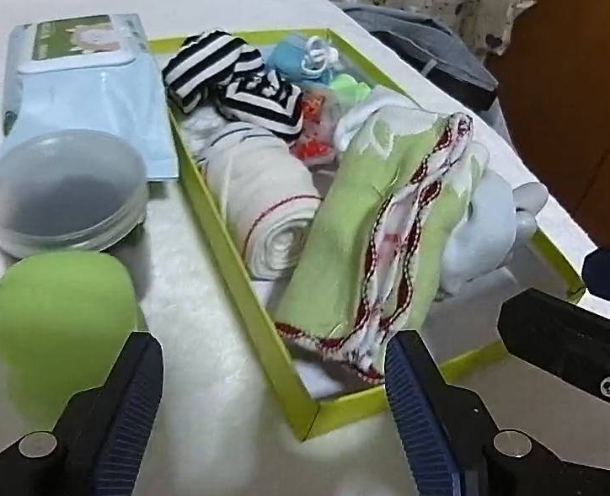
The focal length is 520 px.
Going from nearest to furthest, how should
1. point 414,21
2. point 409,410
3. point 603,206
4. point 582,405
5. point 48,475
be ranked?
1. point 48,475
2. point 409,410
3. point 582,405
4. point 414,21
5. point 603,206

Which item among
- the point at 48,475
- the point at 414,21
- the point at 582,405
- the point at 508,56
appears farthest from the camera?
the point at 508,56

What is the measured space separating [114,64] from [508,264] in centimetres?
23.3

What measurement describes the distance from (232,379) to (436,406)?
0.129 m

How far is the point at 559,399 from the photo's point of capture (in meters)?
0.220

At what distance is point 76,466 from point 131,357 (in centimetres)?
3.4

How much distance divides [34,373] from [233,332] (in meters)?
0.100

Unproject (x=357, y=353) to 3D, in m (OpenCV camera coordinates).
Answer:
(0.018, 0.037, 0.178)

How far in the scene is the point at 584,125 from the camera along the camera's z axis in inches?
37.02

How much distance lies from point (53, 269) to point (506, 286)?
8.60 inches

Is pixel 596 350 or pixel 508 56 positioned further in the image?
pixel 508 56

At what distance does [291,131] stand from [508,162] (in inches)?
6.84

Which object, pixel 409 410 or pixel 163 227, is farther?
pixel 163 227

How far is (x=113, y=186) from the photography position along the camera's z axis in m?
0.194

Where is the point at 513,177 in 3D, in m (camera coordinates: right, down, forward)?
(0.146, -0.047, 0.340)

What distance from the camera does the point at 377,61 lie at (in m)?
0.437

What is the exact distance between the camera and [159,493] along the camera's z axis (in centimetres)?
16.7

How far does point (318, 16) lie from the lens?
1.619 feet

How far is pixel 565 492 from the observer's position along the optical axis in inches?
2.63

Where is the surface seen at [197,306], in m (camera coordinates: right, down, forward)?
(-0.048, 0.026, 0.228)

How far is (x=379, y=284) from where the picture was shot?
181mm

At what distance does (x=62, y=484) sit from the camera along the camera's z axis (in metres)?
0.070

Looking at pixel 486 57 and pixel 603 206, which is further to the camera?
pixel 486 57
